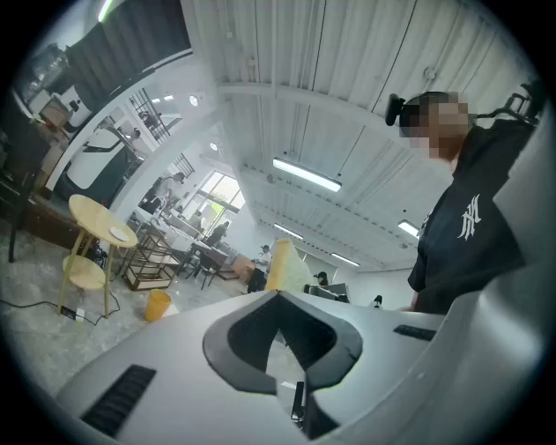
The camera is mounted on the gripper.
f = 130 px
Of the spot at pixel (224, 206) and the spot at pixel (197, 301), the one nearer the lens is the spot at pixel (197, 301).
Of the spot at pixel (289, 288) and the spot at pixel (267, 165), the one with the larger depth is the spot at pixel (267, 165).
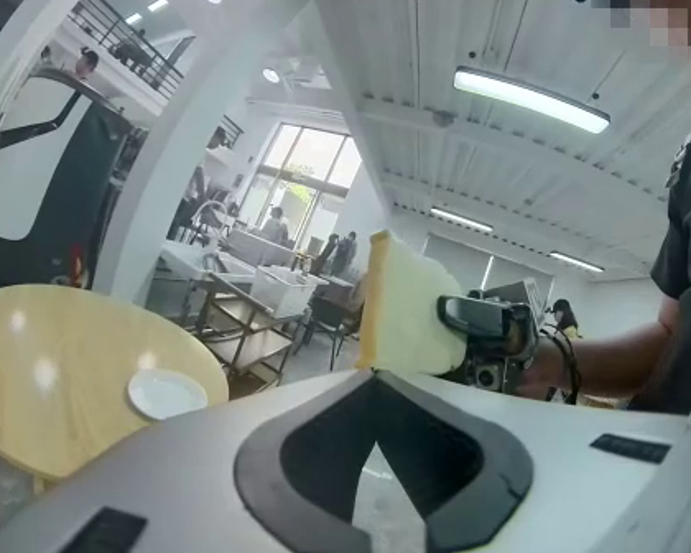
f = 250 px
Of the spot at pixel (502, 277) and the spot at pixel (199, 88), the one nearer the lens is the spot at pixel (199, 88).
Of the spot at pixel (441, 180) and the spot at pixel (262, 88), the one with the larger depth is the spot at pixel (262, 88).
